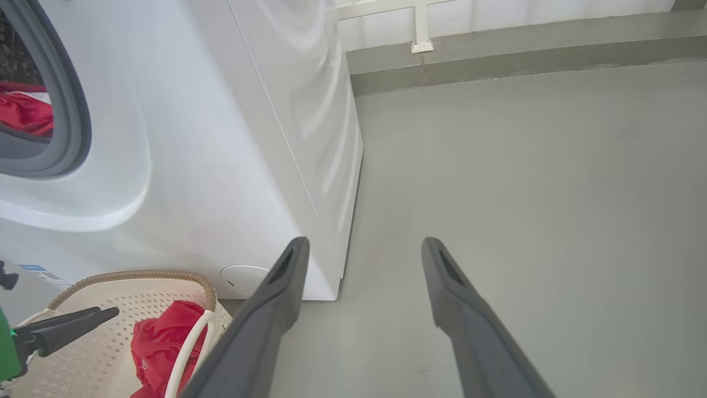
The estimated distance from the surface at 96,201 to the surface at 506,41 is 103 cm.
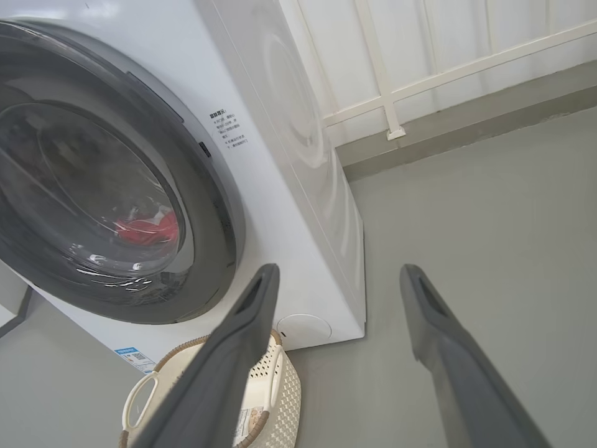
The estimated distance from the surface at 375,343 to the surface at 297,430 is 20 cm.
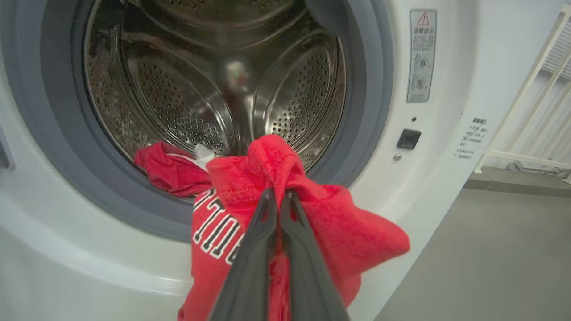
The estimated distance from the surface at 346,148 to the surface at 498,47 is 16 cm.
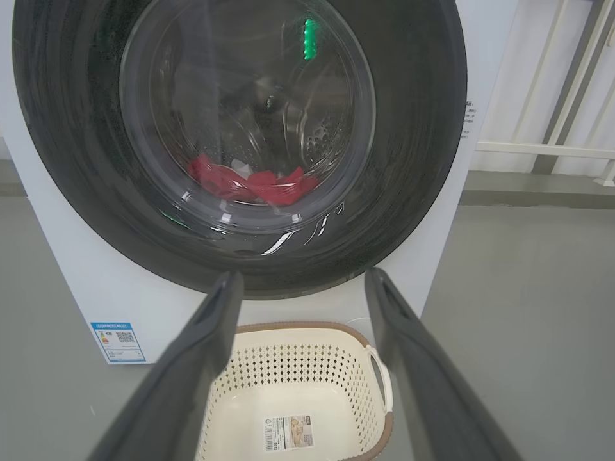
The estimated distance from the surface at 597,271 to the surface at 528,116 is 68 cm.
